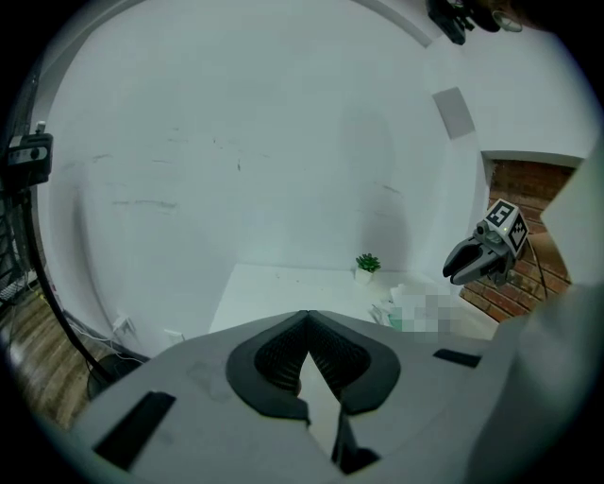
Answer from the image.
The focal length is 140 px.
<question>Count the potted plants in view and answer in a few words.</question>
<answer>One potted plant.</answer>
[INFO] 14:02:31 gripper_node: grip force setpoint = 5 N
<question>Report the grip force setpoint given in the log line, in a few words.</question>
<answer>5 N</answer>
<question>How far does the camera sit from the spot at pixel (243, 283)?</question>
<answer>Somewhere near 292 millimetres.</answer>
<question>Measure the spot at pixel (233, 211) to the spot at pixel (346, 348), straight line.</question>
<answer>They're about 359 millimetres apart.</answer>
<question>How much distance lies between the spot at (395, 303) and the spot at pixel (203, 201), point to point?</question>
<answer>Straight line: 499 millimetres.</answer>
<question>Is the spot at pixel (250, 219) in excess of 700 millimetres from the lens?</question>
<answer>No.</answer>
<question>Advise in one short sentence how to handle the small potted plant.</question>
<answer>Grip it gently by its pot and keep it upright, so the leaves aren't crushed.</answer>
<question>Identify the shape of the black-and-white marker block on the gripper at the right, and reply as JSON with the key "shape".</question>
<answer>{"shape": "cube"}</answer>
